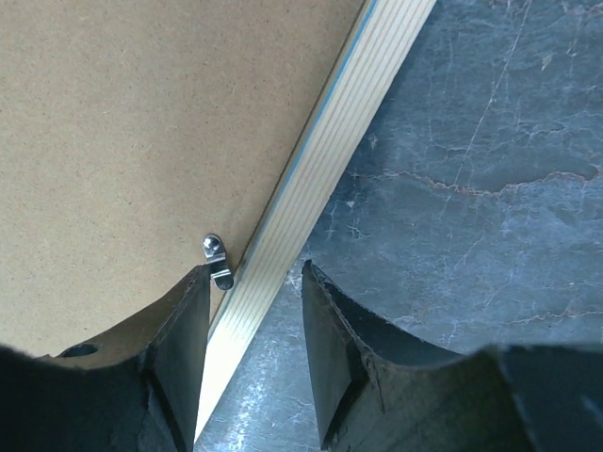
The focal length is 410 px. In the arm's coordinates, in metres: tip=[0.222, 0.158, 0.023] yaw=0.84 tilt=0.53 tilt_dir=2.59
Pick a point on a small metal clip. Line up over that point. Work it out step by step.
Small metal clip: pixel (213, 247)
Where the gripper would land: (258, 262)
Gap right in the image ≈ -0.017 m
Gap up in the image ≈ 0.005 m
Image right, in the arm's axes = (cos(yaw), sin(yaw)) = (cos(0.84), sin(0.84)) = (0.667, 0.745)
Image up, in the arm's axes = (-sin(yaw), cos(yaw)) = (-0.745, 0.667)
Move = gap right * image right + gap up * image up = -0.017 * (0.667, 0.745) + 0.005 * (-0.745, 0.667) = (-0.015, -0.009) m
New position = tip + move = (0.222, 0.158) + (-0.015, -0.009) = (0.207, 0.149) m
Distance to move = sqrt((-0.015)^2 + (-0.009)^2) = 0.017 m
Already lined up (within 0.02 m)? 0.017 < 0.02, so yes
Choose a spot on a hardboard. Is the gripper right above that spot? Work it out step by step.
Hardboard: pixel (83, 126)
Where the gripper would land: (258, 262)
Gap right in the image ≈ -0.062 m
Gap up in the image ≈ 0.051 m
Image right, in the arm's axes = (cos(yaw), sin(yaw)) = (cos(0.84), sin(0.84)) = (0.667, 0.745)
Image up, in the arm's axes = (-sin(yaw), cos(yaw)) = (-0.745, 0.667)
Move = gap right * image right + gap up * image up = -0.062 * (0.667, 0.745) + 0.051 * (-0.745, 0.667) = (-0.079, -0.012) m
New position = tip + move = (0.222, 0.158) + (-0.079, -0.012) = (0.143, 0.146) m
Distance to move = sqrt((-0.079)^2 + (-0.012)^2) = 0.080 m
Lined up (within 0.02 m)? 0.080 >= 0.02, so no
